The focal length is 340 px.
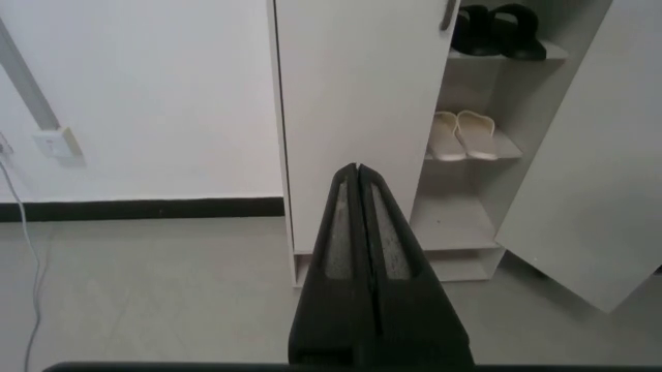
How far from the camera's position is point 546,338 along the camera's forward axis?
783 mm

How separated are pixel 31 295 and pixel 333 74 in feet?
2.988

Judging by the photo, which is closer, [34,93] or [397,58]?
[397,58]

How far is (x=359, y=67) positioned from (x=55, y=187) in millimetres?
919

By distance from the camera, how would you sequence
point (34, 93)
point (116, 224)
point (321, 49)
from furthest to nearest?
point (116, 224)
point (34, 93)
point (321, 49)

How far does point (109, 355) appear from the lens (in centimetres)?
69.2

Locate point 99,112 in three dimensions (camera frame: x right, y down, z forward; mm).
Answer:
(-539, -187, 789)

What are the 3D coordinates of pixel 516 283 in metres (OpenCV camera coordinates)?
(0.486, 0.239, 0.881)

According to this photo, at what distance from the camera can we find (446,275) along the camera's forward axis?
2.841 feet

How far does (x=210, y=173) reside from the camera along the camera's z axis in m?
0.917

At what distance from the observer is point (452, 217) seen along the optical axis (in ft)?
2.784

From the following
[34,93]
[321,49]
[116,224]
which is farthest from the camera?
[116,224]

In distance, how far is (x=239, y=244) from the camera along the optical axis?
0.938m

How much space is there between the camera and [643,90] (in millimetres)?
481

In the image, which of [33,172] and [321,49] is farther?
[33,172]

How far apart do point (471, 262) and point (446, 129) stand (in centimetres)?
37.5

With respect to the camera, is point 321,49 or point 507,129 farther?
point 507,129

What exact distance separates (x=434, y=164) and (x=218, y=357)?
28.20 inches

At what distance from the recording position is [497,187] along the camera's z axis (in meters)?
0.801

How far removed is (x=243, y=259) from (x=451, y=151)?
58.7 cm

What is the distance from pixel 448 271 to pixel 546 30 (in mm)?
570

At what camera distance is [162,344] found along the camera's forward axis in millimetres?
738

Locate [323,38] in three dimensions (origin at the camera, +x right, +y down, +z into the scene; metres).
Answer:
(-0.009, -0.205, 0.453)
